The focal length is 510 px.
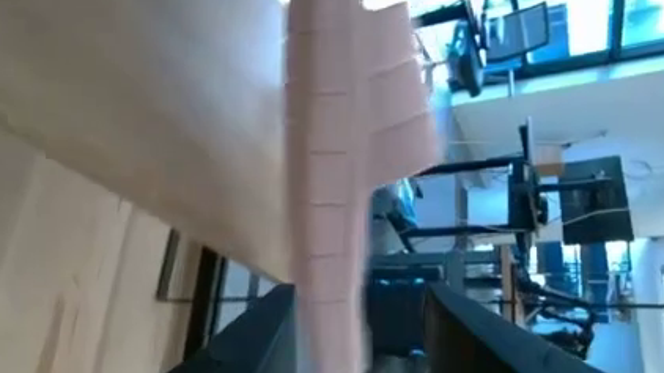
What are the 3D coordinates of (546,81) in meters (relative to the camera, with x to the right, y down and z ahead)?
(1.862, -0.911, 4.529)

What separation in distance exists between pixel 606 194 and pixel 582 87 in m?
1.95

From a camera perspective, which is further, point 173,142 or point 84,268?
point 84,268

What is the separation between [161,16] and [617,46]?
4772mm

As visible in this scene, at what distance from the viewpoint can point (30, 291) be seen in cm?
32.6

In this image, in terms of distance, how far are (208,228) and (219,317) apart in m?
0.23

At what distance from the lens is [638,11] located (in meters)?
4.03

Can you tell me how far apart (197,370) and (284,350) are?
0.02 metres

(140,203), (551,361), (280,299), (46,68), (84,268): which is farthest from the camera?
(84,268)

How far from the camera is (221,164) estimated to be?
0.29 meters

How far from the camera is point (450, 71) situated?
13.066 feet

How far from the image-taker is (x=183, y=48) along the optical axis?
264 millimetres

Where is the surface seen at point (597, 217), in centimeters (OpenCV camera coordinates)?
(144.8, 17.4, 280.9)

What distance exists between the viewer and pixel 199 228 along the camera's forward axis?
0.904ft

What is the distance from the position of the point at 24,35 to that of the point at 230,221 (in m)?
0.15

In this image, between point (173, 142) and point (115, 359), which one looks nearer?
point (173, 142)

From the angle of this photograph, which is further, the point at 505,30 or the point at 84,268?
the point at 505,30

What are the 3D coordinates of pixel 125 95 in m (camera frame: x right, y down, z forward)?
(-0.092, -0.040, 0.226)

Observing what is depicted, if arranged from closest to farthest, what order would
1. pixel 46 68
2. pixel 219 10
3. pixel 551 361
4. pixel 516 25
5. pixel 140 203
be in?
pixel 551 361, pixel 46 68, pixel 140 203, pixel 219 10, pixel 516 25

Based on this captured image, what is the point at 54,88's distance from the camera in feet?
0.64

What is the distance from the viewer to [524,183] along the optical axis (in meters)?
2.85

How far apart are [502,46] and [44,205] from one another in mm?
4213

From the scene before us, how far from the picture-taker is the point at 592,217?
2.82 meters
